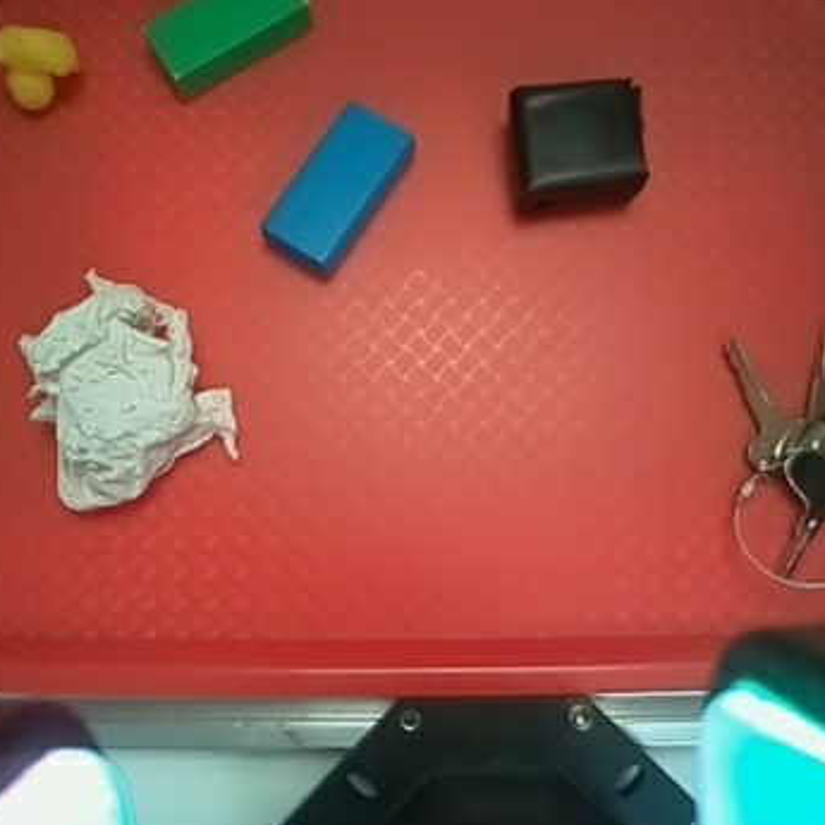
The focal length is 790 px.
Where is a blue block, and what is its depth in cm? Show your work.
Pixel: (335, 182)
Edge pixels: (290, 257), (387, 121)
Size in pixels = √((387 − 290)² + (257 − 121)²) = 167 px
Real size ≈ 6.3 cm
Depth = focal length × real size / size in pixels = 790 × 6.3 / 167 = 29.8 cm
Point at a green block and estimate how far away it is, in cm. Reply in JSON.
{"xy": [228, 20], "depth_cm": 29.3}
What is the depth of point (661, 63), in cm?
31.1
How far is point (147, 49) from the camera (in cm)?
30.6
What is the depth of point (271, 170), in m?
0.303
